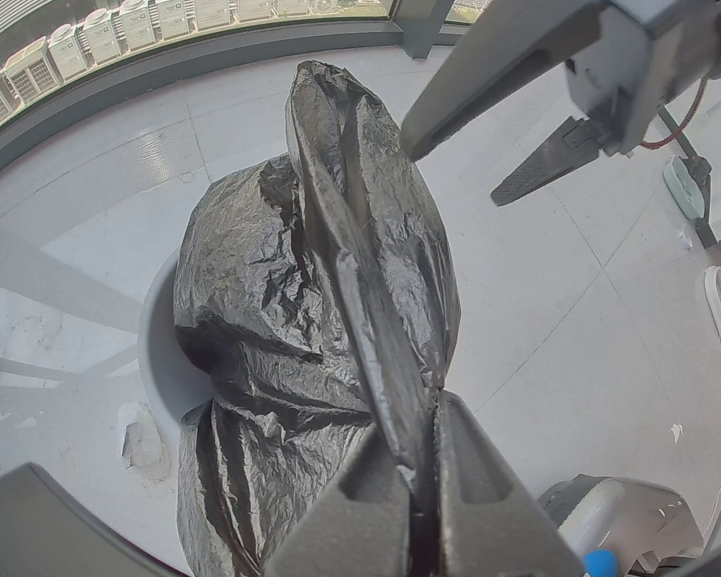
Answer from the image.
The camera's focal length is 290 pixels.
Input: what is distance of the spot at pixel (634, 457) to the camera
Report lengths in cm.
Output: About 51.5 cm.
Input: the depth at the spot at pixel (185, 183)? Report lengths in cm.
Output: About 48.3 cm.
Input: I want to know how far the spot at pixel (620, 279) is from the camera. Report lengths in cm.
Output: About 65.6 cm.
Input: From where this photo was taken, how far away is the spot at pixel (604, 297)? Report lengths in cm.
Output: About 62.2 cm.
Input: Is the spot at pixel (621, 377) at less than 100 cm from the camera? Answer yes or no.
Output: Yes.
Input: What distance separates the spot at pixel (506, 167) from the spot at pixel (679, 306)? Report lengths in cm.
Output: About 95.4 cm.
